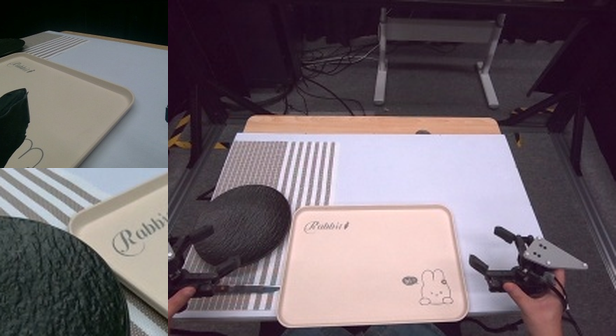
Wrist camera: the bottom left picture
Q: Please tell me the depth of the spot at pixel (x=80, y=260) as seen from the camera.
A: Seen from the camera, the spot at pixel (x=80, y=260) lies at a depth of 242 mm.
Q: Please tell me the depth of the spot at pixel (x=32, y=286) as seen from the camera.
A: Seen from the camera, the spot at pixel (x=32, y=286) lies at a depth of 231 mm.
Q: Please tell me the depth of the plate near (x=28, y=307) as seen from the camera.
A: Seen from the camera, the plate near (x=28, y=307) lies at a depth of 217 mm.
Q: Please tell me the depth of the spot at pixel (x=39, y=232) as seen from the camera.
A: Seen from the camera, the spot at pixel (x=39, y=232) lies at a depth of 266 mm.
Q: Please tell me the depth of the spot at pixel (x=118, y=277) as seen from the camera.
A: Seen from the camera, the spot at pixel (x=118, y=277) lies at a depth of 244 mm.
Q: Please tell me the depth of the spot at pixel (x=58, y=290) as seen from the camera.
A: Seen from the camera, the spot at pixel (x=58, y=290) lies at a depth of 226 mm.
